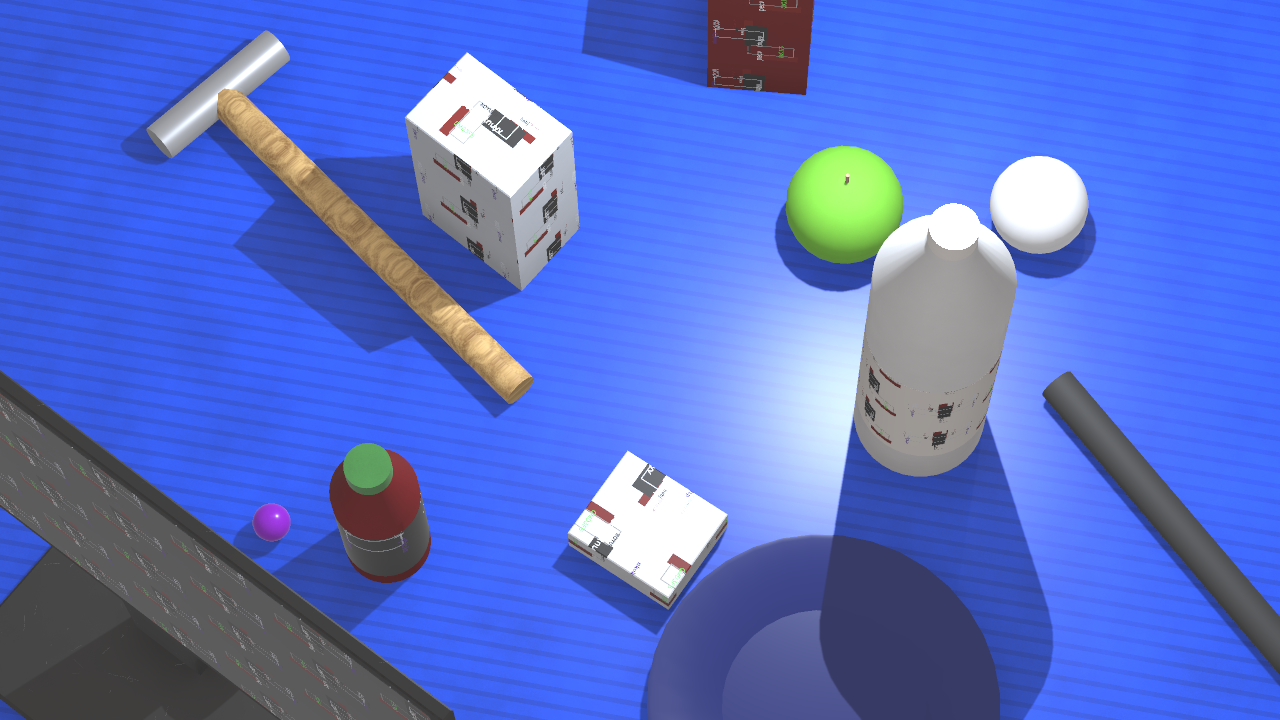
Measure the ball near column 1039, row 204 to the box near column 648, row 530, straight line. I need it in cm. 34 cm.
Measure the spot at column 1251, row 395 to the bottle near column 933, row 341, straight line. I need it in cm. 34 cm.
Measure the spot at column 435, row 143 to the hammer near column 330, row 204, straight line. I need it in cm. 15 cm.
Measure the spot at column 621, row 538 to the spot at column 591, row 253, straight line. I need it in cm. 22 cm.
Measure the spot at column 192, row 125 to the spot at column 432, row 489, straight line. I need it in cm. 31 cm.
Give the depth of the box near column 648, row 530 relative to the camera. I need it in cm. 210 cm.
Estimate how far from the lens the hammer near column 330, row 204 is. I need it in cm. 220 cm.
